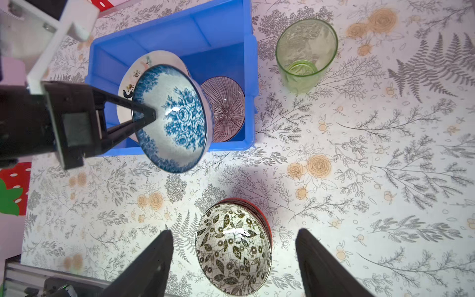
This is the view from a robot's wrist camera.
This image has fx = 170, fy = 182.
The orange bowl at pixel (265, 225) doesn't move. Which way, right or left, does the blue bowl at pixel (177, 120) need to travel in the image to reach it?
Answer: right
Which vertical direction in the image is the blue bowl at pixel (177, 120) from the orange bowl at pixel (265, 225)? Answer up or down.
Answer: up
